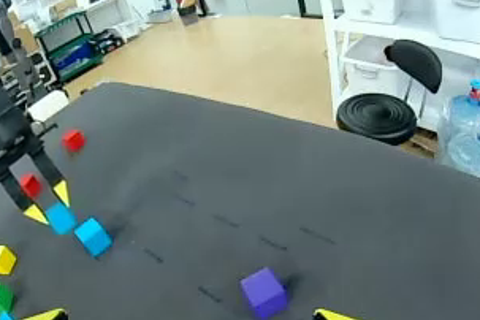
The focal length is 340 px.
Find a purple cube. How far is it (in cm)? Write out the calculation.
Pixel: (263, 292)
Endpoints: (248, 302), (281, 283)
Span in the image = √((281 − 248)² + (302 − 283)²) = 38 px
Physical span ≈ 3.2 cm
Distance = focal length × physical span / span in the image = 340 × 3.2 / 38 = 28.6 cm
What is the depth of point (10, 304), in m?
0.37
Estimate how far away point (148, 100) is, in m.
0.70
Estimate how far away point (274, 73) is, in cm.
241.1
